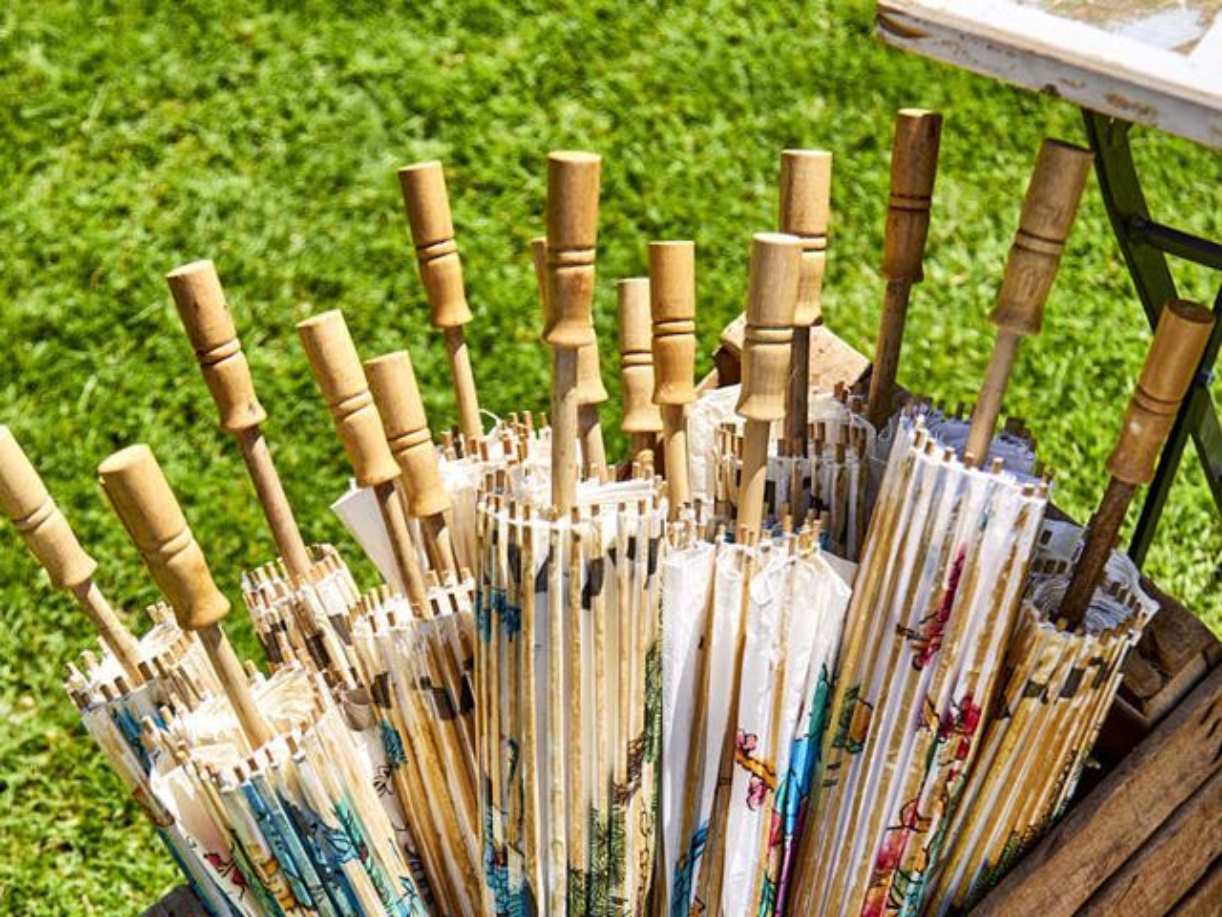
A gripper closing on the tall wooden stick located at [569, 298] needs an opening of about 1 inch.
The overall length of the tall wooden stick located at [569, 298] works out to 8 inches.
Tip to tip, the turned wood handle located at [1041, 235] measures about 4 inches.
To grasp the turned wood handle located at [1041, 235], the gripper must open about 1 inch.
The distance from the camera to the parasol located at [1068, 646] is 49 inches.
